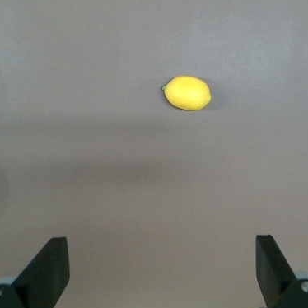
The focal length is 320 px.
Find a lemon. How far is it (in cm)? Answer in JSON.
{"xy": [187, 93], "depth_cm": 57.4}
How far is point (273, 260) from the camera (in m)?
0.123
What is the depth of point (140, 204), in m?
0.653
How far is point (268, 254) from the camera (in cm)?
12.7
